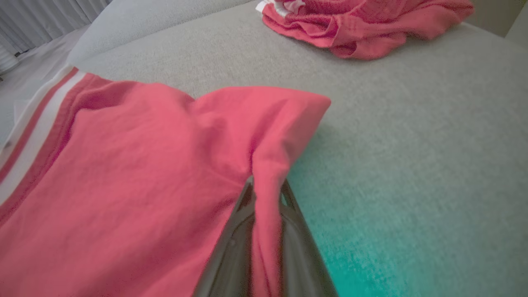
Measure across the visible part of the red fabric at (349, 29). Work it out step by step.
Real size ≈ 17.0 cm
Edges: (273, 29), (446, 29)
Size in the image = 446 - 273 = 173 px
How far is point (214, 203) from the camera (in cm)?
9.6
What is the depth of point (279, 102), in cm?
10.7
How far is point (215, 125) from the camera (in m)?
0.119
